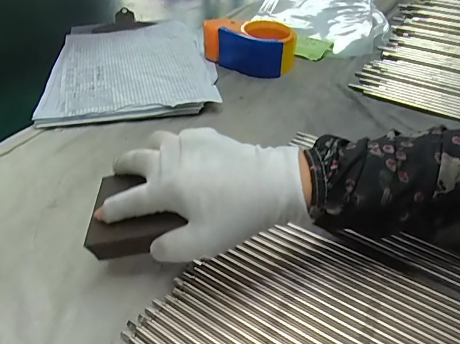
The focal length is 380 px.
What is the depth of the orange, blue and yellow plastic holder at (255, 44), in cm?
58.9
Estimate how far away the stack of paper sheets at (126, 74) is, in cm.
58.8
